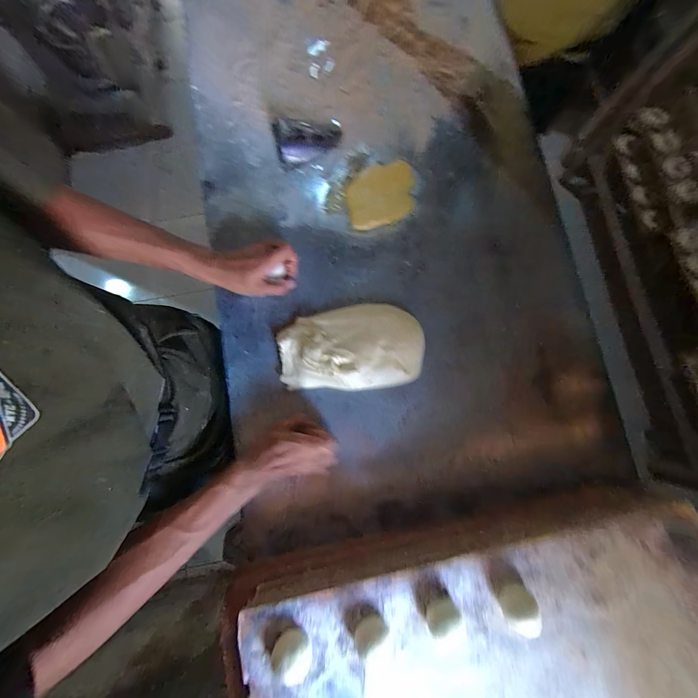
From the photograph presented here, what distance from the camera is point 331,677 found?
1.126 feet

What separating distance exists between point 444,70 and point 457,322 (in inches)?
20.71

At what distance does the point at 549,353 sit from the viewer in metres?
0.52

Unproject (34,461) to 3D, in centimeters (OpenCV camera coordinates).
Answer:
(-22.1, 7.9, 21.0)

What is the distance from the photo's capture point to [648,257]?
4.222 ft

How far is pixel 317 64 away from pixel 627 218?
4.840 ft

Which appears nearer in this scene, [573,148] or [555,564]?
[555,564]

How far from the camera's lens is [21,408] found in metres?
0.21

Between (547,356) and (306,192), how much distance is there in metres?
0.52

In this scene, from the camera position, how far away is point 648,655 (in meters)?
0.37

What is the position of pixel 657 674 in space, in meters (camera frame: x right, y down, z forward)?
(0.378, 0.400, 0.367)

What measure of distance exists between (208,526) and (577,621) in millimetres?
469

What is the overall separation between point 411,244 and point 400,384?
0.25 m

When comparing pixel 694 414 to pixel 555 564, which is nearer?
pixel 555 564

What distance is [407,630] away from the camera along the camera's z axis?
1.168 ft

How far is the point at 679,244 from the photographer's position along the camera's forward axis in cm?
116.6

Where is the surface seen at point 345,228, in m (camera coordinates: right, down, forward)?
(-0.007, -0.213, 0.529)

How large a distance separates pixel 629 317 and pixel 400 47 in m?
1.51

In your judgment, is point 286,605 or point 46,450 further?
point 286,605

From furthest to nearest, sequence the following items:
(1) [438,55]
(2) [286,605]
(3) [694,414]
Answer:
(3) [694,414], (1) [438,55], (2) [286,605]

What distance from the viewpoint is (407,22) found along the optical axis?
614 millimetres

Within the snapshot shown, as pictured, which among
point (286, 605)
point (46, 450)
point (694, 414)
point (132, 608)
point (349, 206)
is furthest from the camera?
point (694, 414)

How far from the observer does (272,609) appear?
1.157ft
